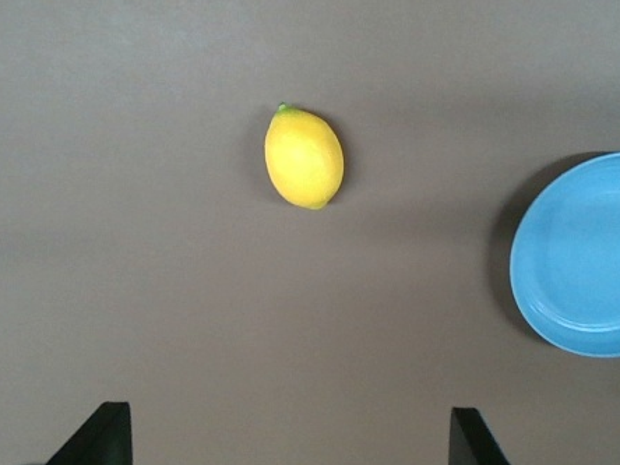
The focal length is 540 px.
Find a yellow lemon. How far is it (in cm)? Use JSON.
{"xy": [303, 152], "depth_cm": 43.4}
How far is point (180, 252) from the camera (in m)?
0.52
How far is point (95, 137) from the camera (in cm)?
49.3
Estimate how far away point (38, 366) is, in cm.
55.9
